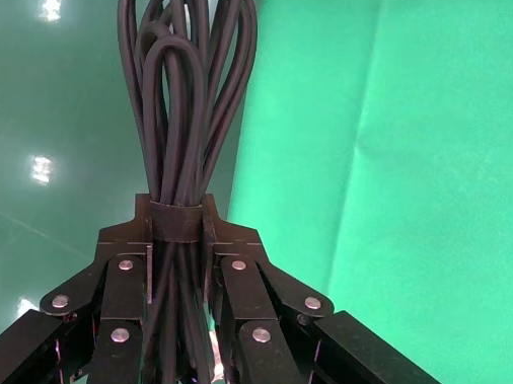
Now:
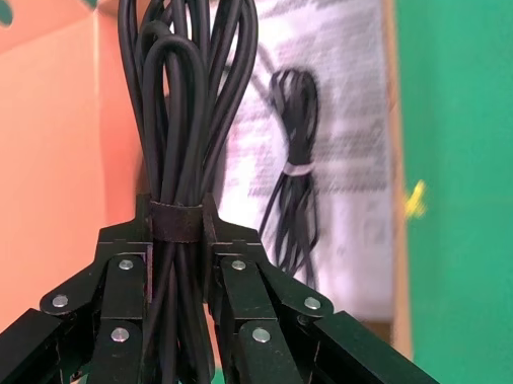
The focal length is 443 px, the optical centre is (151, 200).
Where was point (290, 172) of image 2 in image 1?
out of view
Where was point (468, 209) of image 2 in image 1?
out of view
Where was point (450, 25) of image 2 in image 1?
out of view
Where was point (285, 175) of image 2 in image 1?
out of view
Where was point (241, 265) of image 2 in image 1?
on the gripper
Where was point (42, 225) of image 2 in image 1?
out of view
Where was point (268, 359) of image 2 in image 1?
on the gripper
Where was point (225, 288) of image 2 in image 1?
on the gripper
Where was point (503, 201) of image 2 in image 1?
out of view
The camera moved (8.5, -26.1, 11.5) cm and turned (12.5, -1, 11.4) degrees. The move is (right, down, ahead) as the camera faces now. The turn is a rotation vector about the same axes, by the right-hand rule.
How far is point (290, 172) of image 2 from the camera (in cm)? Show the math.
In image 1: out of view, so can't triangulate
Depth by eye ≈ 25.7 cm
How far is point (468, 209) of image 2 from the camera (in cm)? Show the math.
In image 1: out of view, so can't triangulate
Depth by eye ≈ 21.0 cm
